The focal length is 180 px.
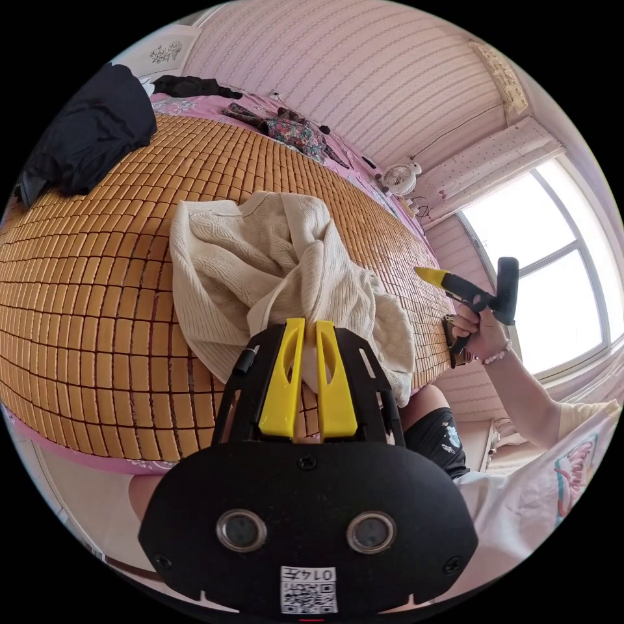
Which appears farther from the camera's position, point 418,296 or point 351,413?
point 418,296

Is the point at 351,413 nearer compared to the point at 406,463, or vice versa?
the point at 406,463

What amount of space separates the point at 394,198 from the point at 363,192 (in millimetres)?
620

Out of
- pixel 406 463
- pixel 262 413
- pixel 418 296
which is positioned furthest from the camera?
pixel 418 296

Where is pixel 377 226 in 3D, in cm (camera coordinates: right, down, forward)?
(25.0, -36.5, 65.3)

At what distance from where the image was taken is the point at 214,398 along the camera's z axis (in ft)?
0.593

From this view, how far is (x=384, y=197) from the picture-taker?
0.951 metres

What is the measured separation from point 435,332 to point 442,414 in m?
0.369

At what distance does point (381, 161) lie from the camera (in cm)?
146.3

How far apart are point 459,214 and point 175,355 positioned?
2.423 metres

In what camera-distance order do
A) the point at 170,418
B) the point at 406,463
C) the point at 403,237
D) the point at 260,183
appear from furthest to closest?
the point at 403,237, the point at 260,183, the point at 170,418, the point at 406,463

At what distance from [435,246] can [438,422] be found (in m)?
1.887

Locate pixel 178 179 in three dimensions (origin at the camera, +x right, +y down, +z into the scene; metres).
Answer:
(-0.256, -0.259, 0.221)

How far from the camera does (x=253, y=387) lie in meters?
0.073

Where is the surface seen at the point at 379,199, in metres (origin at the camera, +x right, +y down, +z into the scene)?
(0.366, -0.670, 0.874)

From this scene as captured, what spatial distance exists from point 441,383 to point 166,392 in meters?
2.105

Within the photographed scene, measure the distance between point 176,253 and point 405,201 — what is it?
1582 mm

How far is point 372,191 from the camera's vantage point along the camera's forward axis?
0.848 m

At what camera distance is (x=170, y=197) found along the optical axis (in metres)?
0.208

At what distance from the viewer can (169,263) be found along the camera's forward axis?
19.0 centimetres

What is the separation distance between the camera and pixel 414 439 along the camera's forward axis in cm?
38.7

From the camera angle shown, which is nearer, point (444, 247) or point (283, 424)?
point (283, 424)

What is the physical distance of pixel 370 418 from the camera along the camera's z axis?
63 millimetres
